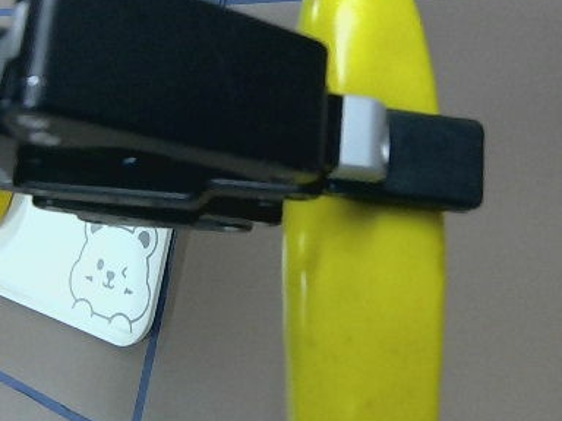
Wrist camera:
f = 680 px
The surface at x=31, y=180 is less than 0.07 meters from camera, true? (Y/N)
N
State how much farther from the camera the surface at x=60, y=412 is than the surface at x=531, y=162.
approximately 0.217 meters
Which one's further back, the surface at x=160, y=205 or the surface at x=486, y=44?
the surface at x=486, y=44
how about the surface at x=530, y=294, is it farther than 0.67 meters from the camera
(Y/N)
N
Range to the surface at x=551, y=310?
approximately 0.407 meters
Work out how far the surface at x=530, y=294 is from the surface at x=31, y=180.
approximately 0.345 meters
